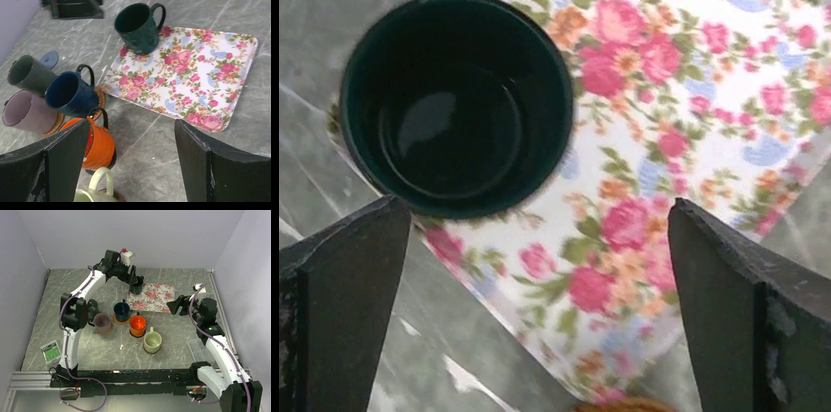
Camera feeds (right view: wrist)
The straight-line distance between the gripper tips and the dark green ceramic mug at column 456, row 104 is 15 cm.
